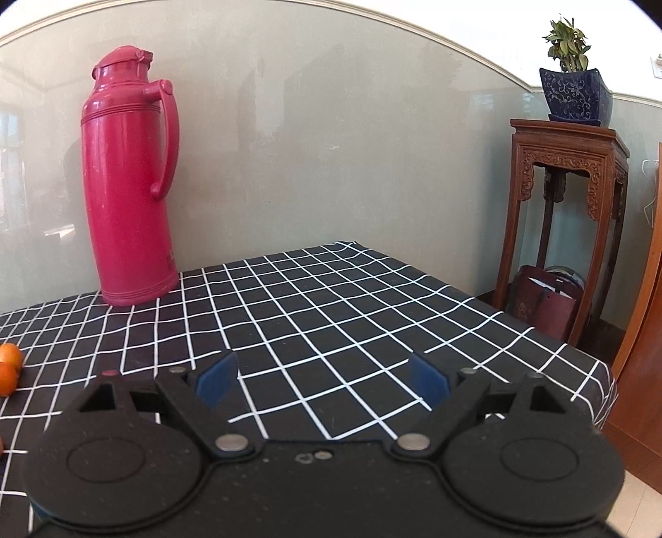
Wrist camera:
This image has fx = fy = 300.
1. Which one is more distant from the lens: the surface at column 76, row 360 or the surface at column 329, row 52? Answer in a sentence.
It's the surface at column 329, row 52.
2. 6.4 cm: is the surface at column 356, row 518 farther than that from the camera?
No
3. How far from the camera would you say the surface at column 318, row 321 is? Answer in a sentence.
It's 33.3 cm away.
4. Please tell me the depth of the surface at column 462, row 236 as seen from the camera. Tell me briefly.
About 81.2 cm from the camera.
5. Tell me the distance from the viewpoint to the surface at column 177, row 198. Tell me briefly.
Around 46.5 cm.
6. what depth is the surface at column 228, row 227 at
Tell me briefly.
About 52.3 cm from the camera.
